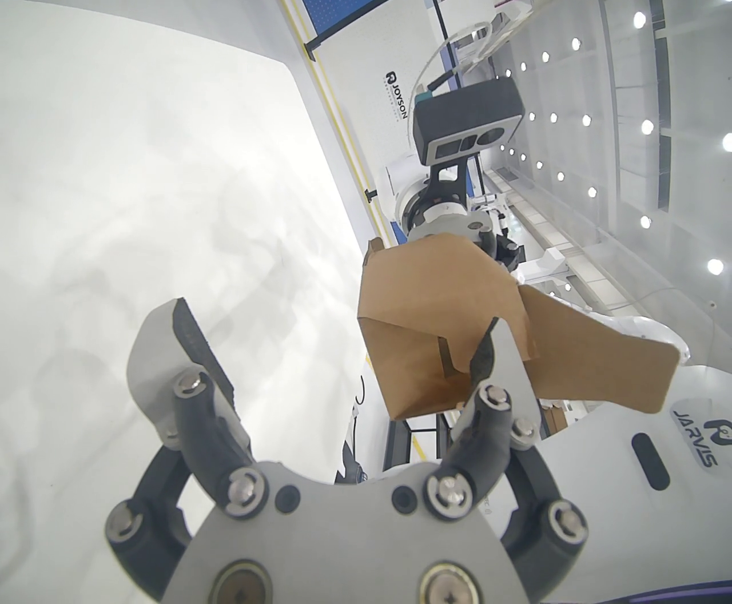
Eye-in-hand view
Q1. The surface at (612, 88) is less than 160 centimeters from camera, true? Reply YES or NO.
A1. NO

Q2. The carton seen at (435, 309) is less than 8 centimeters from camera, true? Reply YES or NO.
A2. NO

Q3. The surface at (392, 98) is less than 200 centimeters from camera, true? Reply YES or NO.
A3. NO

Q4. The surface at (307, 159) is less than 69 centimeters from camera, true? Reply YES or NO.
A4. YES

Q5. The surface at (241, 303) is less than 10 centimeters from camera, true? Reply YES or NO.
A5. NO

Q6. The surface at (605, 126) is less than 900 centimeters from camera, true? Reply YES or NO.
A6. YES

